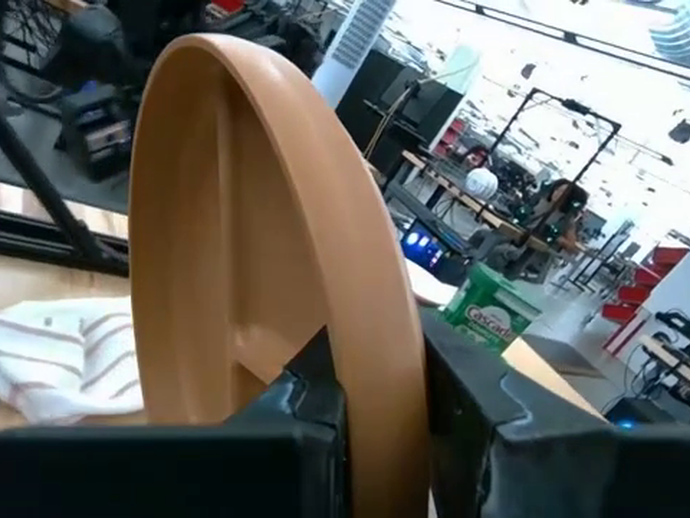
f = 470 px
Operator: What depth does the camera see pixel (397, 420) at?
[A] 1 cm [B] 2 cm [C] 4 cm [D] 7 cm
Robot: D
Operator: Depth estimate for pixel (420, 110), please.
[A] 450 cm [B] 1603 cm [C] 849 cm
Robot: A
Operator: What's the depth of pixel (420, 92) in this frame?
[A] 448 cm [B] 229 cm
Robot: A
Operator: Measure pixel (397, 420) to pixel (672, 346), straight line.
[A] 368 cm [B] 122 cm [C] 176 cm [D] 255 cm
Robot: A
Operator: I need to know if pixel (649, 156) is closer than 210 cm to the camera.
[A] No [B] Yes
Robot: A
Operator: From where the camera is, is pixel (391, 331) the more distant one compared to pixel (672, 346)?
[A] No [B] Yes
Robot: A
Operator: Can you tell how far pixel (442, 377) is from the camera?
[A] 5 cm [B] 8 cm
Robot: B
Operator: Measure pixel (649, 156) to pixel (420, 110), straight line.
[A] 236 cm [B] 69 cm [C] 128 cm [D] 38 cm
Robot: A
